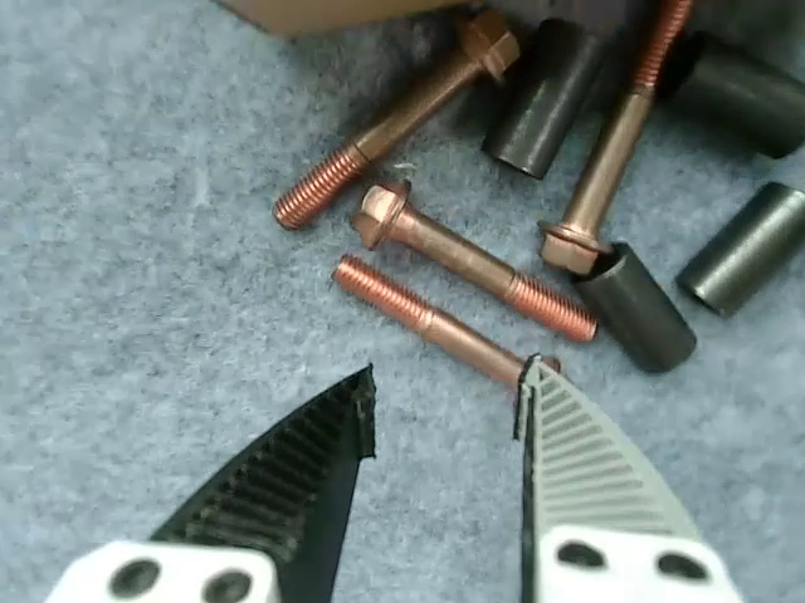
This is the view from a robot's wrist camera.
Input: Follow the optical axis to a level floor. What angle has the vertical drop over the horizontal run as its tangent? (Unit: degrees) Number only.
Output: 73
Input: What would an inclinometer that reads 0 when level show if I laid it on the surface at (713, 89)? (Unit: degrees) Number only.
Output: 15
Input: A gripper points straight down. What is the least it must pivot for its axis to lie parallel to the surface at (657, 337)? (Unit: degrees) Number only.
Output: 90
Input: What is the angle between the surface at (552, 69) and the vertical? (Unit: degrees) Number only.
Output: 75
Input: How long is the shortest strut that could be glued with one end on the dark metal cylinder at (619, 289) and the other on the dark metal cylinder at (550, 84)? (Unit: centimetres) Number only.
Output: 2.8
